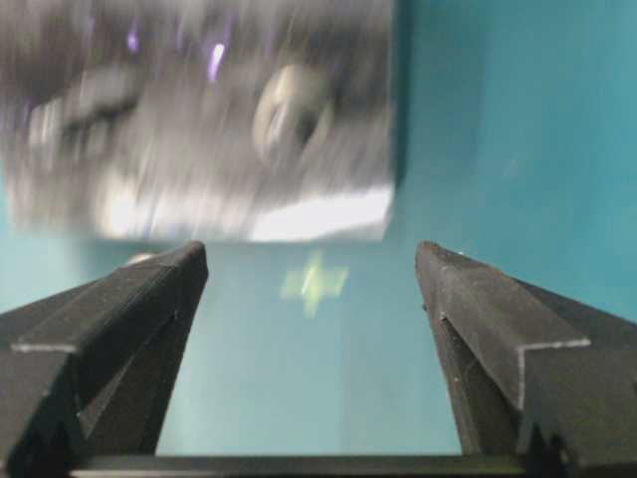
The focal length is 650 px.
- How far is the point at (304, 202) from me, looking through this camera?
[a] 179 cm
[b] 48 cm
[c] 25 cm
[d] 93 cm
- c
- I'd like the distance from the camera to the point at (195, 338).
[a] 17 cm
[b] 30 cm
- b
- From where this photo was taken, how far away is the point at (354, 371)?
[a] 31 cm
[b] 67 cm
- a
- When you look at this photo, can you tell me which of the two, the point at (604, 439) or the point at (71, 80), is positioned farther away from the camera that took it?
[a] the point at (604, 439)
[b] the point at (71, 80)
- b
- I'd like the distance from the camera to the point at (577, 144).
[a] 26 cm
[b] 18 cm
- a
